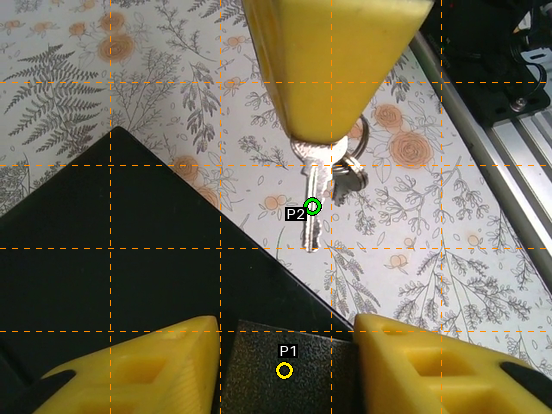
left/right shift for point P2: right 0.7 centimeters
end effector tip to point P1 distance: 1.3 centimeters
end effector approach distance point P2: 1.2 centimeters
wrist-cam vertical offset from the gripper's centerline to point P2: up 3.3 centimeters
